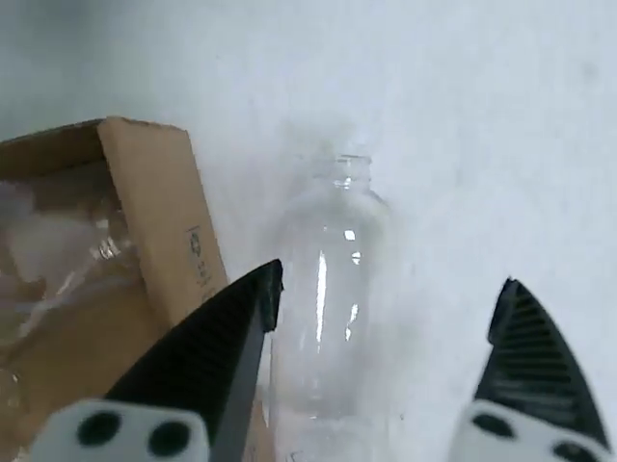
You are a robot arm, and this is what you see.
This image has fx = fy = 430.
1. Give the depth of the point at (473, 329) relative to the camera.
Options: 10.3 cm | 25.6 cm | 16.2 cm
16.2 cm
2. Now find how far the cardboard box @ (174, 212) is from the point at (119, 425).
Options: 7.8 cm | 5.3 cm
7.8 cm
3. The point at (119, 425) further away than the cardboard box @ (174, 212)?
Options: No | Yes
No
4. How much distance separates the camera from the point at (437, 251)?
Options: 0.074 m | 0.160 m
0.160 m
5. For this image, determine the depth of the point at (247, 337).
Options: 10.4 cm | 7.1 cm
10.4 cm
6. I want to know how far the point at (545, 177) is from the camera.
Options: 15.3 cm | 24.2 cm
15.3 cm
